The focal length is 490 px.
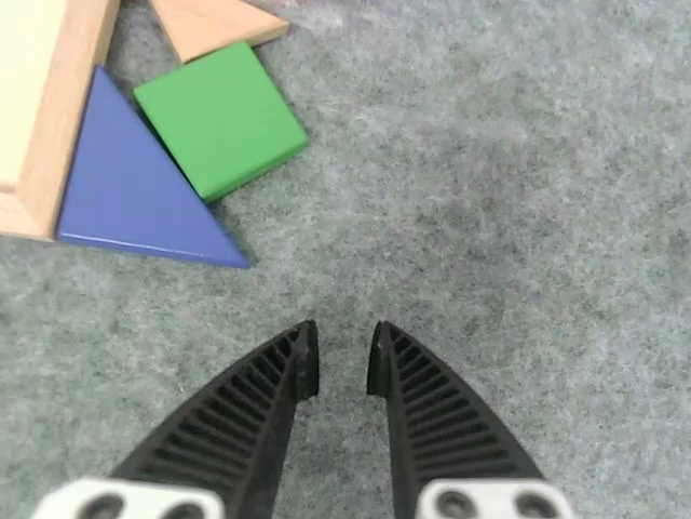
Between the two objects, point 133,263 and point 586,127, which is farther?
point 586,127

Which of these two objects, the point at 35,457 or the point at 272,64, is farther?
the point at 272,64

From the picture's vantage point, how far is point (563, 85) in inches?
6.93

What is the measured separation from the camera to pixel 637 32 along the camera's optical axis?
7.41 inches

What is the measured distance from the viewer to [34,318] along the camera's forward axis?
0.129m

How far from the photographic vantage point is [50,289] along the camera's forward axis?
13.1 cm

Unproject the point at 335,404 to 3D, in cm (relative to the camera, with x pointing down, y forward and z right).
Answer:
(4.2, 14.3, -0.6)

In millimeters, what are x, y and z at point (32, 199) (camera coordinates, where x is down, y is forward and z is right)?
(-15, 119, -78)

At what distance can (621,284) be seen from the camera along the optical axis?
0.172 meters

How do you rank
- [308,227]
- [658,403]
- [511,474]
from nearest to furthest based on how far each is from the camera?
[511,474] < [308,227] < [658,403]

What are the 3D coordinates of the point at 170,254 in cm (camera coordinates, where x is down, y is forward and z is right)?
(-0.1, 12.8, -4.9)

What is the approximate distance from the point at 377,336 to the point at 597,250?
9.4 centimetres

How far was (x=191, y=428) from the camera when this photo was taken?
3.53 inches

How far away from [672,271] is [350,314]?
0.398 ft

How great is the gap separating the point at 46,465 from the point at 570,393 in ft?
0.511

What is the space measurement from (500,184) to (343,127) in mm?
56

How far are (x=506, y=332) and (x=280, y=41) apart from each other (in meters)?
0.118

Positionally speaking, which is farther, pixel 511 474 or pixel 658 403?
pixel 658 403

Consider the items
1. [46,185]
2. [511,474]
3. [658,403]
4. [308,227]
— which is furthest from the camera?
[658,403]

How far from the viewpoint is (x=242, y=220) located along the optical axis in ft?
0.474

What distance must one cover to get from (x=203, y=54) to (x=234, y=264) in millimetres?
61

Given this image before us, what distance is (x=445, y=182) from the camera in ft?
0.528

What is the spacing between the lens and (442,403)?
0.313ft
